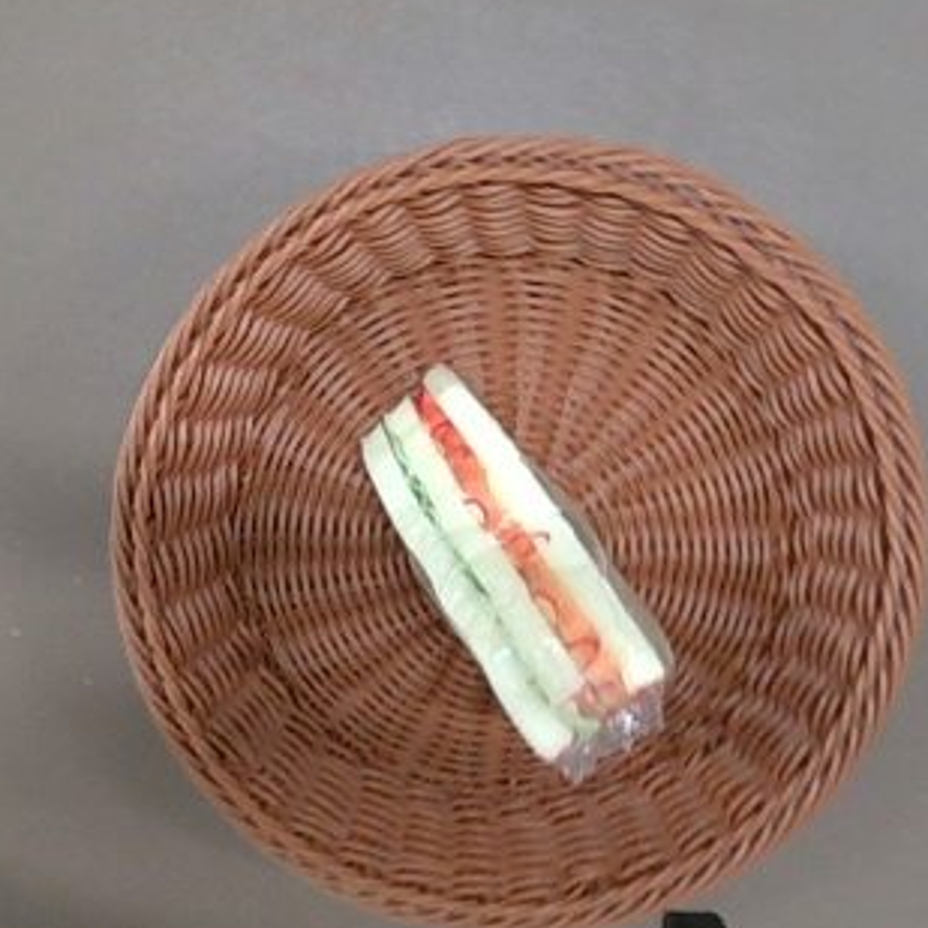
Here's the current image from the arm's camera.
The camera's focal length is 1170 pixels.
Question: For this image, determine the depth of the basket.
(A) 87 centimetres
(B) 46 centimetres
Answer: B

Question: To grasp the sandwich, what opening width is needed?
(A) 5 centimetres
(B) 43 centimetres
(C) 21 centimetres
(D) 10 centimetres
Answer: A

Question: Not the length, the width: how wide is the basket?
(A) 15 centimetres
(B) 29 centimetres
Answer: B

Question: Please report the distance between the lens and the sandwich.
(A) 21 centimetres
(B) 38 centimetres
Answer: B

